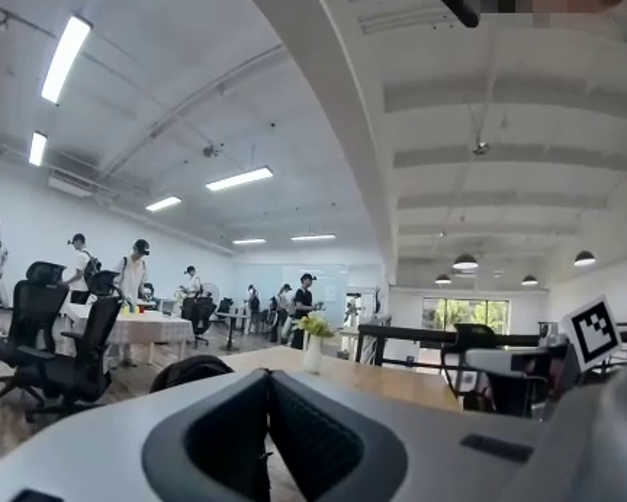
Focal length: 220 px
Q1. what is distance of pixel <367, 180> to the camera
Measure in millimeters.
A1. 1839

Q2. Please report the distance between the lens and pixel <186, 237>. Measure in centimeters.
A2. 550.2

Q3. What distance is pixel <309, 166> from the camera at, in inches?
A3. 164.8

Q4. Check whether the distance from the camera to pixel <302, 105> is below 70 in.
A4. No.

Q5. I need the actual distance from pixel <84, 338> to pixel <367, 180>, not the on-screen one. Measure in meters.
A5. 2.285

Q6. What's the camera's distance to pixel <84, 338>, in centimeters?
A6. 74.1

